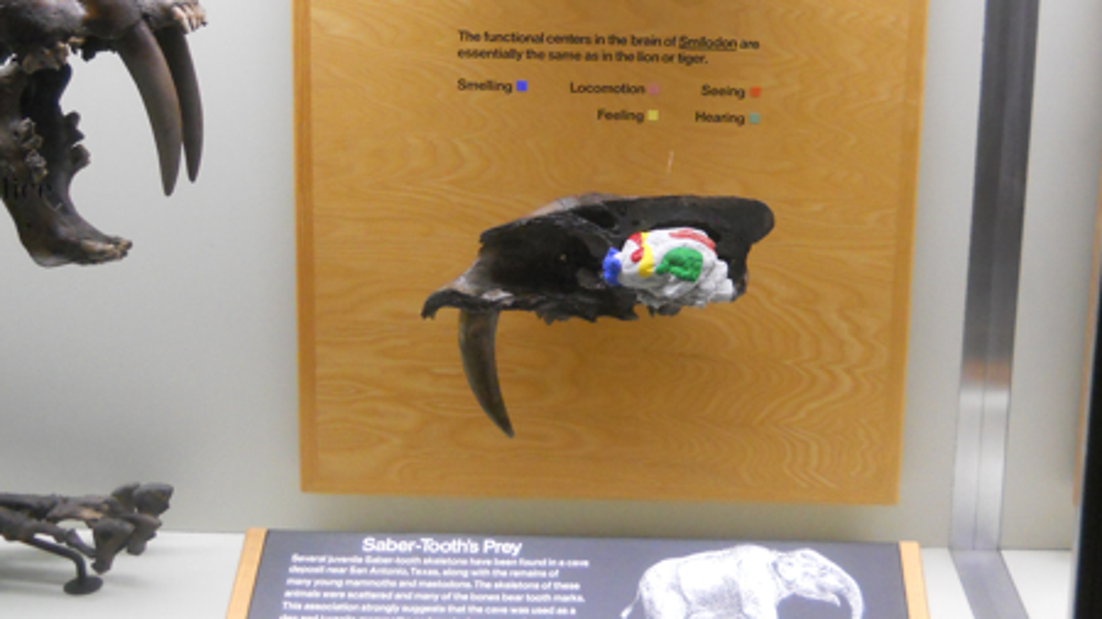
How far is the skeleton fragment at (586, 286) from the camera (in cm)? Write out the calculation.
Opposite edges: (469, 385), (766, 204)
Actual size ≈ 33.0 cm
Size in pixels = sqrt((766 - 469)^2 + (385 - 204)^2) = 348 px
Focal length ≈ 1670 px
Depth = focal length * actual size / size in pixels = 1670 * 33.0 / 348 = 158.4 cm
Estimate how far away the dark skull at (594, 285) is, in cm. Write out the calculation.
Opposite edges: (469, 385), (766, 204)
Actual size ≈ 32.9 cm
Size in pixels = sqrt((766 - 469)^2 + (385 - 204)^2) = 348 px
Depth = focal length * actual size / size in pixels = 1670 * 32.9 / 348 = 157.9 cm
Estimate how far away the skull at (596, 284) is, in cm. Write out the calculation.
Opposite edges: (467, 381), (763, 201)
Actual size ≈ 32.7 cm
Size in pixels = sqrt((763 - 467)^2 + (381 - 201)^2) = 346 px
Depth = focal length * actual size / size in pixels = 1670 * 32.7 / 346 = 157.8 cm
